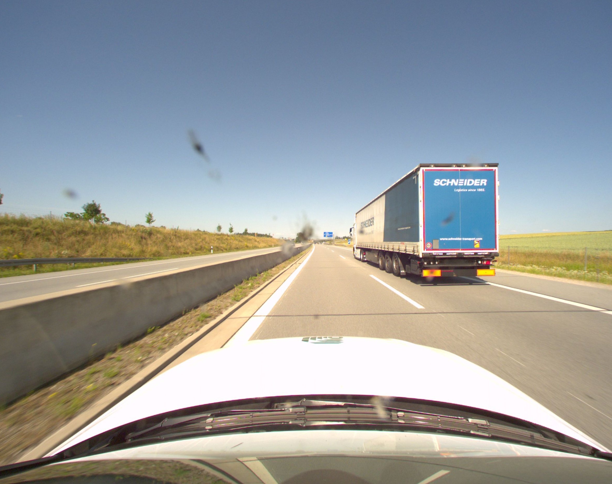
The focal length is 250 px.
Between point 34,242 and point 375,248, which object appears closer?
point 375,248

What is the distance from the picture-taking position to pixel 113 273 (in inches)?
515

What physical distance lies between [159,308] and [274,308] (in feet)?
7.54

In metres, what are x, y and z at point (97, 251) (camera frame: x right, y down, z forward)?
(-17.96, 0.83, 22.93)

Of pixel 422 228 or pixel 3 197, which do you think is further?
pixel 3 197

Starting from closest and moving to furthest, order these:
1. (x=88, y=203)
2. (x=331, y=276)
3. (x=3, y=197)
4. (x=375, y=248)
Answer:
(x=331, y=276), (x=375, y=248), (x=3, y=197), (x=88, y=203)

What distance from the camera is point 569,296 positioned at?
628cm

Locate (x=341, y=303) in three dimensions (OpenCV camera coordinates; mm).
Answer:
(916, 1506, 6286)

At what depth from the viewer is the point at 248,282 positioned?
944cm

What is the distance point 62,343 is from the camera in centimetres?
312

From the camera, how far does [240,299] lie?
6.95 meters

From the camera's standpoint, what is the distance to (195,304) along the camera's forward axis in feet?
19.6

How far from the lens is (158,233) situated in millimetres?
35757

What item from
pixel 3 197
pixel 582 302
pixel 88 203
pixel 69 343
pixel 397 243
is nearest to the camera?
pixel 69 343

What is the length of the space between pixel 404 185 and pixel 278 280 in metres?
6.27

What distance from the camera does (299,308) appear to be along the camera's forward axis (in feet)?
19.5

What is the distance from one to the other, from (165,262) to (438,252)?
20093 mm

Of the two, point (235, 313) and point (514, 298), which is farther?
point (514, 298)

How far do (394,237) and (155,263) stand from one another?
55.6 ft

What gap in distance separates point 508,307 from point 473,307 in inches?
28.1

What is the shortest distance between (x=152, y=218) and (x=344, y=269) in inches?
1650

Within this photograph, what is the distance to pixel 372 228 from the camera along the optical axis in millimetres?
14955

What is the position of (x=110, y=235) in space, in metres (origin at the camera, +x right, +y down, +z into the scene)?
(-20.22, -0.66, 27.46)
